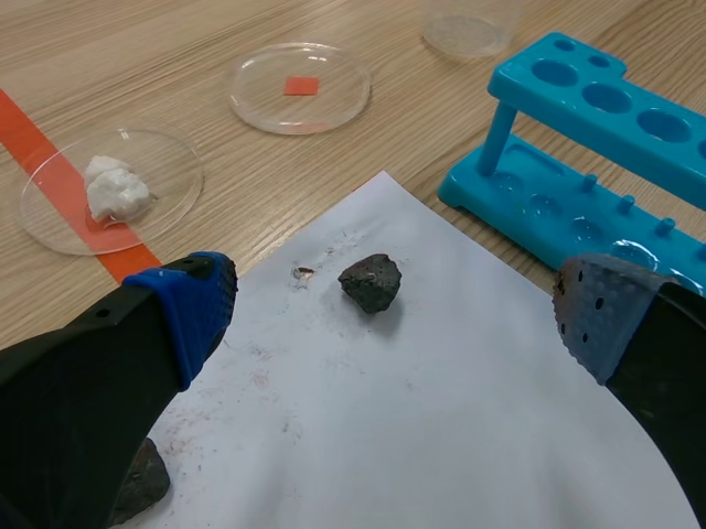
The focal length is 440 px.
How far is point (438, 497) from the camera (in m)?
0.150
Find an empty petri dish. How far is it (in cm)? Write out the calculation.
Position in the image: (300, 86)
Edges: (227, 88), (370, 88)
Size in pixels = 370 - 227 = 143 px
True size ≈ 9.1 cm
Depth = focal length * true size / size in pixels = 440 * 9.1 / 143 = 28.0 cm
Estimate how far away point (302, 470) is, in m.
0.153
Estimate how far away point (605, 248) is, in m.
0.198
